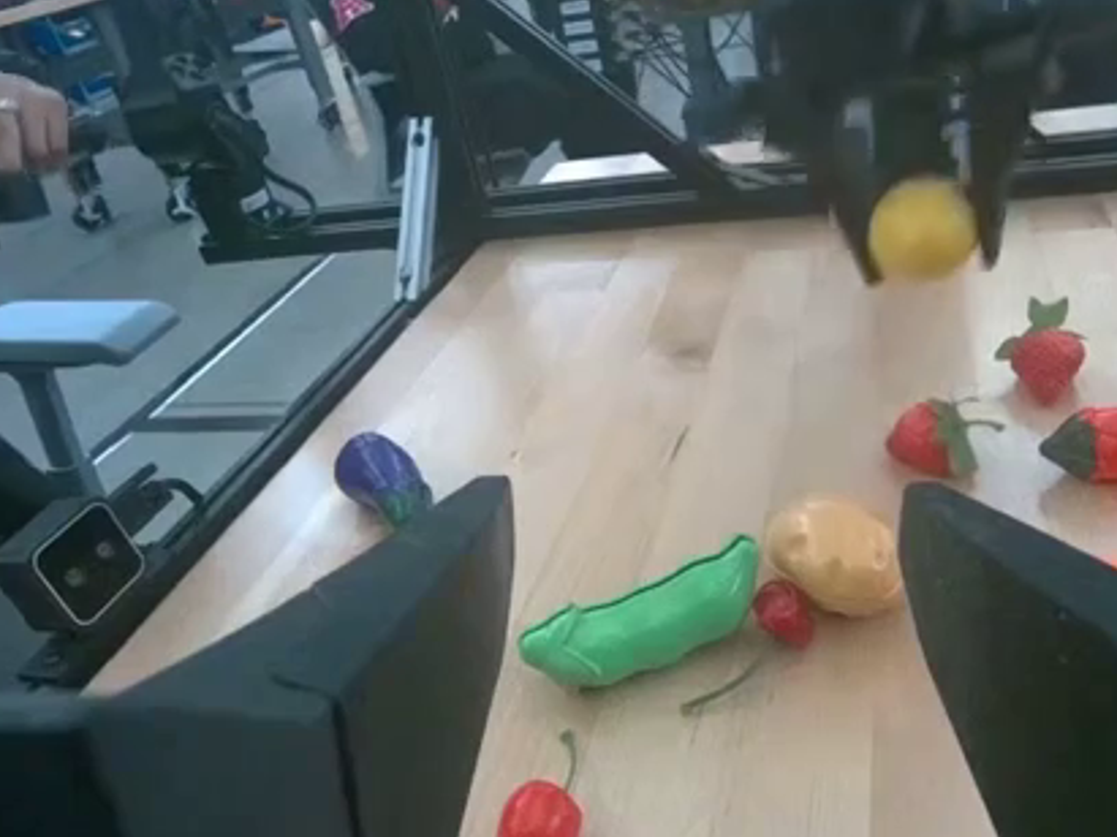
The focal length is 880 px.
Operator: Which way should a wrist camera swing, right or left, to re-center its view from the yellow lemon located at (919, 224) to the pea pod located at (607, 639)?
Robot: left
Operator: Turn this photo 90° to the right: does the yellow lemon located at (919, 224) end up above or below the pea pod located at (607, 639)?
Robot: below
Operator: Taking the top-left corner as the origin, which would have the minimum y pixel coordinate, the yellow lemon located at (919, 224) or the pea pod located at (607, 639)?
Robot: the yellow lemon
